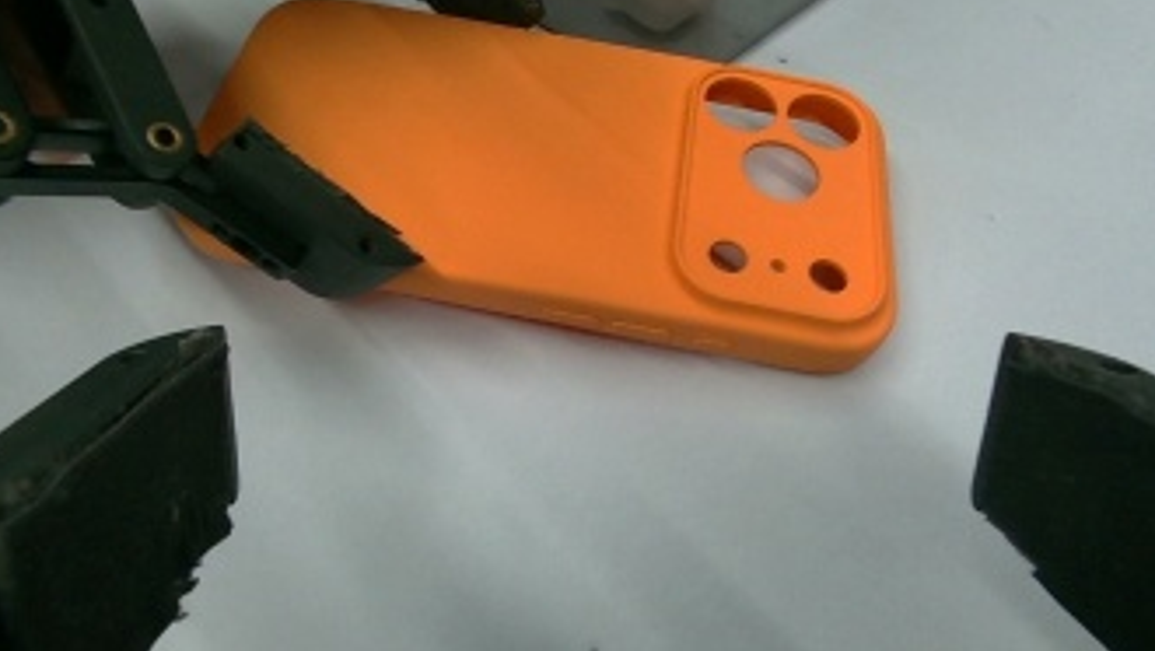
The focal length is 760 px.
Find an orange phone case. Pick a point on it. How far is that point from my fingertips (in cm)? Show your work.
Where the fingertips would meet: at (587, 352), depth ≈ 11.2 cm
Orange phone case: at (635, 194), depth ≈ 16.5 cm
Forward = object depth − fingertip depth = 16.5 − 11.2 = 5.3 cm
Right of the fingertips ≈ 1.5 cm
Down from the fingertips ≈ -3.0 cm
Straight-line distance = √(forward² + right² + down²) = √(5.3² + 1.5² + (-3.0)²) = 6.3 cm
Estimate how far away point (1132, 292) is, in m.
0.162
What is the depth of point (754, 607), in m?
0.128
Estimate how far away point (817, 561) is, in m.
0.131
